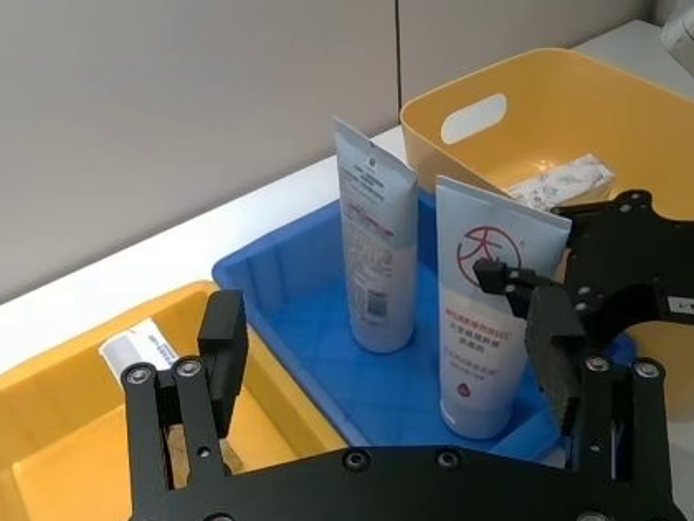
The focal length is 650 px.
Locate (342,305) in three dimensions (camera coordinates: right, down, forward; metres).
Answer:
(-0.003, 0.036, 0.535)

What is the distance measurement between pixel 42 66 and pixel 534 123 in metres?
0.451

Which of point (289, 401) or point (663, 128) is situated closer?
point (289, 401)

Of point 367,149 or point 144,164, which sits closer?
point 367,149

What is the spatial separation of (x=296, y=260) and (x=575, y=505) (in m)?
0.410

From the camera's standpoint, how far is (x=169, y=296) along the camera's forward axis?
0.453 m

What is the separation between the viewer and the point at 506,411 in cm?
41.8

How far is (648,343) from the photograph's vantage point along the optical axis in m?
0.406

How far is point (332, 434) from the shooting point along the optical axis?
369mm

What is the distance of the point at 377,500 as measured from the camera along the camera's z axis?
0.115 metres

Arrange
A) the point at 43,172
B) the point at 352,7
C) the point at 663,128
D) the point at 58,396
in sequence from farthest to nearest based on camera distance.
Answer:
1. the point at 352,7
2. the point at 663,128
3. the point at 43,172
4. the point at 58,396

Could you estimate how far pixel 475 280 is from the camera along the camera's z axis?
1.106 ft

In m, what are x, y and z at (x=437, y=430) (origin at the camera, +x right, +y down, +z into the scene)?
(0.062, 0.116, 0.447)

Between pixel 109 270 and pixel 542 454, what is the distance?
0.399 meters

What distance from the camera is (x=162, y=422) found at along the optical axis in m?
0.150

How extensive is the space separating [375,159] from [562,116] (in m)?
0.354

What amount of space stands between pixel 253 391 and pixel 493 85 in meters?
0.348

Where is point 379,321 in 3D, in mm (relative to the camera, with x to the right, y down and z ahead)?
(23, 44, 469)

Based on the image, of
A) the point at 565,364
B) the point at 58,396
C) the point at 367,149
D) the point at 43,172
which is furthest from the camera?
the point at 43,172

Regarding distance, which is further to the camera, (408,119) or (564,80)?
(564,80)

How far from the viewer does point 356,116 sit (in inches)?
28.68

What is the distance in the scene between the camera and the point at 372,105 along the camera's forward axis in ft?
2.412

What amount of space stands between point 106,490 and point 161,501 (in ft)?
1.131
